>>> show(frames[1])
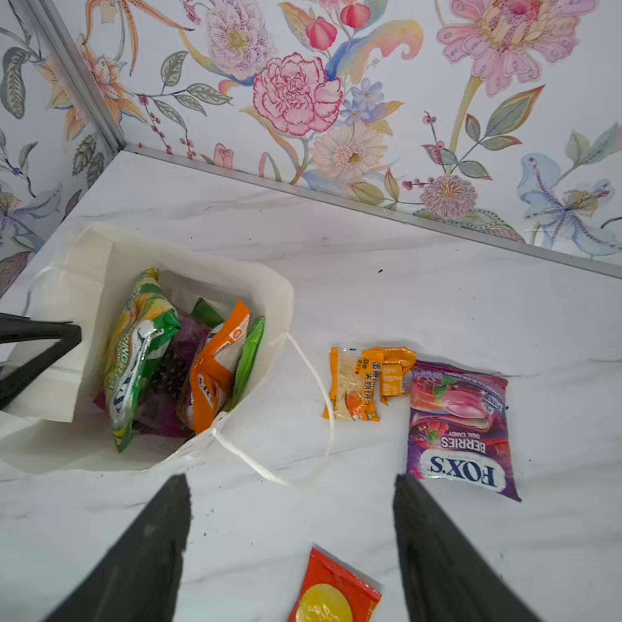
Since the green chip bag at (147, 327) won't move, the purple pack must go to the left in the image to meet it.
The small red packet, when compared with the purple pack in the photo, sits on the left.
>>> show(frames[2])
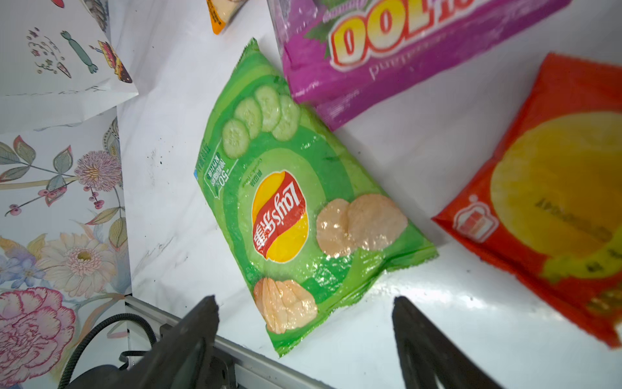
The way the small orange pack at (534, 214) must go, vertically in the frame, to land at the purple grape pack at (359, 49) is up.
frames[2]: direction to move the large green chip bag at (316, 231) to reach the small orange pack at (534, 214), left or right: right
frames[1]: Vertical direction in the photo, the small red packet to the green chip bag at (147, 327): up.
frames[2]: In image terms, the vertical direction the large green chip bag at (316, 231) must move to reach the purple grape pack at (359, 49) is up.
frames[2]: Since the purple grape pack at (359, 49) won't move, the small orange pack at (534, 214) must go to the left in the image to meet it.
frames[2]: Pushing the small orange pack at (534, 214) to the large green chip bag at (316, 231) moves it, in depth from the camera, farther
